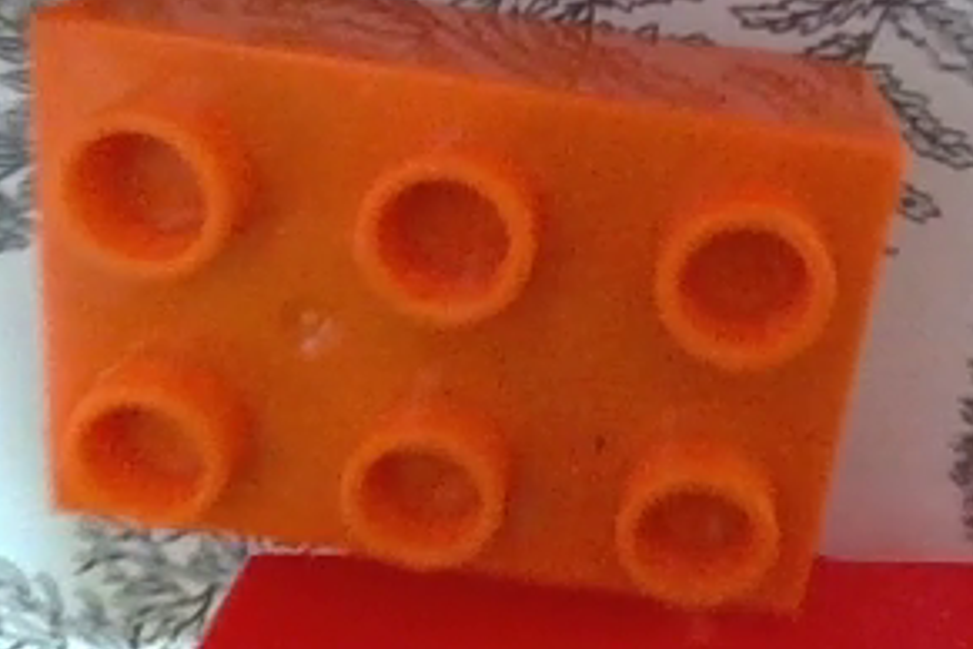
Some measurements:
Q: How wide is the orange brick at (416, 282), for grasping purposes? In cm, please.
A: 4.5cm.
